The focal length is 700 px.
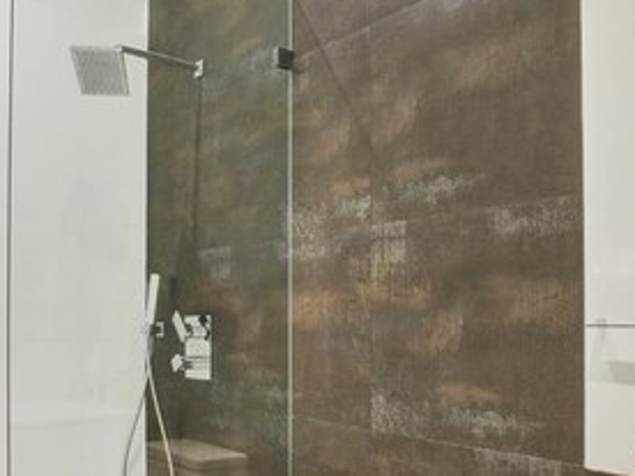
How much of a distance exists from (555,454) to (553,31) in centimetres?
87

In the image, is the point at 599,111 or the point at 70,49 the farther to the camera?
the point at 70,49

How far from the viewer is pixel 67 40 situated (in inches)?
76.0

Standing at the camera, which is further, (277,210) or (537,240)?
(277,210)

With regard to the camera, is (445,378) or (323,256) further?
(323,256)

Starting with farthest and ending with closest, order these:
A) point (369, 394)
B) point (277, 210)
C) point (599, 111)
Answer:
point (277, 210), point (369, 394), point (599, 111)

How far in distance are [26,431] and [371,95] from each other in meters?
1.30

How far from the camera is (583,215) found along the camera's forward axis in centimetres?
143

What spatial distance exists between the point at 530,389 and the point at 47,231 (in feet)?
4.25

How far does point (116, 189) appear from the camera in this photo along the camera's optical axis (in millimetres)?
1996

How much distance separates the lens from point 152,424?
1984 mm

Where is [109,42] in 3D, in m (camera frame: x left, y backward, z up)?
(0.58, -2.00, 0.53)

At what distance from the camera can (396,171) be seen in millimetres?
1819

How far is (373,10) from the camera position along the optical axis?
1.95m

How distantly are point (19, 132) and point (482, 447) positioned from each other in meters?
1.44

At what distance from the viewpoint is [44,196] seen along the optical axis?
1.88 meters

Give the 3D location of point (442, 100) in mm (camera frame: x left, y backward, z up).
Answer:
(-295, -1723, 319)

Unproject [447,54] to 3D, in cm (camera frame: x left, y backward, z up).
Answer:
(-30, -173, 42)

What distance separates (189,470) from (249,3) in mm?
1439

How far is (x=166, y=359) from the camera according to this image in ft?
6.59

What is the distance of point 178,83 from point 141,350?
0.79 m

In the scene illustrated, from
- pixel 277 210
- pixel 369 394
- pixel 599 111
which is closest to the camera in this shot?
pixel 599 111

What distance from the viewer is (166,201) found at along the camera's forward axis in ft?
6.86
